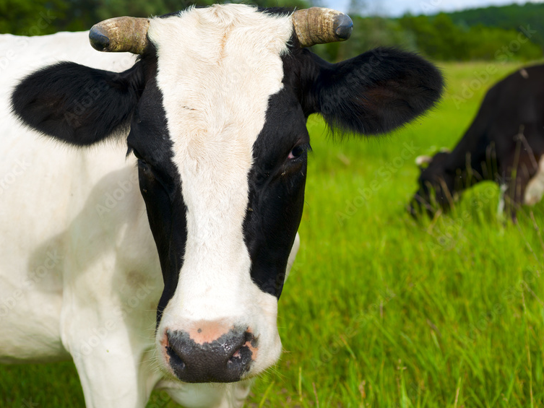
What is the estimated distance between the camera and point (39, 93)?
1.80m

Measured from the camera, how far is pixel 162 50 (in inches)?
67.6

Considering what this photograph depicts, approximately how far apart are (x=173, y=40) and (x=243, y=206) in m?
0.66

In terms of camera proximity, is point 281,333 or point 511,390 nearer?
point 511,390

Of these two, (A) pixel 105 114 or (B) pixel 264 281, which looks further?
(A) pixel 105 114

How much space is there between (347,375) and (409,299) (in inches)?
33.3

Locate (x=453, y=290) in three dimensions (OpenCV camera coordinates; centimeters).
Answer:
(124, 59, 347)

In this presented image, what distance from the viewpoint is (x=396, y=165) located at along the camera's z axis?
8.84 metres

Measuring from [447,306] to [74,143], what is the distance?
2.31 m

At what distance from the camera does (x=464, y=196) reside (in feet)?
23.2

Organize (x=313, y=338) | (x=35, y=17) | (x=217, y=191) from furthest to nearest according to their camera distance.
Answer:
(x=35, y=17), (x=313, y=338), (x=217, y=191)

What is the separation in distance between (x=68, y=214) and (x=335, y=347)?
1.79 meters

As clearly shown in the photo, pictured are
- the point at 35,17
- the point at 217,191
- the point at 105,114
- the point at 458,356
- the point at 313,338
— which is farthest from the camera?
the point at 35,17

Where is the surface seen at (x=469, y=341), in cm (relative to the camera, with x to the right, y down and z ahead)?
(98, 69, 252)

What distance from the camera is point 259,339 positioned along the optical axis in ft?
4.58

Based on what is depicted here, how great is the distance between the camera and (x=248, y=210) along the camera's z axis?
1.46 meters

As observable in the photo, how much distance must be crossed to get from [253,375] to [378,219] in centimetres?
396

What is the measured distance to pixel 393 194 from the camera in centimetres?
691

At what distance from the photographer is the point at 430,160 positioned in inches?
281

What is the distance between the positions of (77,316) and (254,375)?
830 millimetres

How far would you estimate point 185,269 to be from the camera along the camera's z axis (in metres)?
1.40

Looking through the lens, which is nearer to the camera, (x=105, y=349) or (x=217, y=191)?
(x=217, y=191)

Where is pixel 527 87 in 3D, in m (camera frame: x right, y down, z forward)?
(3.06, -1.39, 6.01)
